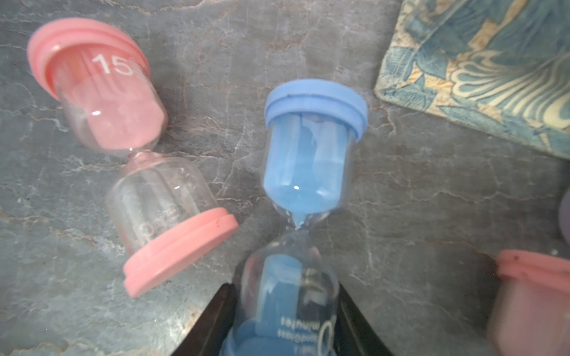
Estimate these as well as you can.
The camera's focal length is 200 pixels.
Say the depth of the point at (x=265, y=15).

12.4 cm

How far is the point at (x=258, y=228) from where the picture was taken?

10.4 cm

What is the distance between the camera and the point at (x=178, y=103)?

11.7 cm

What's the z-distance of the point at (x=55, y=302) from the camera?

10.3 cm

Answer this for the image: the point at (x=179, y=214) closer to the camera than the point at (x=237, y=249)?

yes

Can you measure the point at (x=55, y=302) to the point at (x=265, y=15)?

18.9 cm

